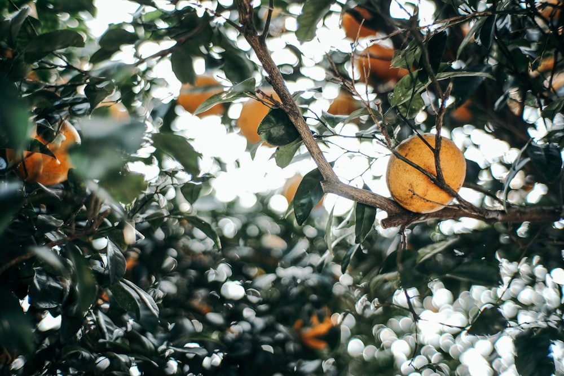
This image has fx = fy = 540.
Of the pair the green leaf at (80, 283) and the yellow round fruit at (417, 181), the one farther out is the yellow round fruit.
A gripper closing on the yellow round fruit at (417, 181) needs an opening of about 0.07 meters.
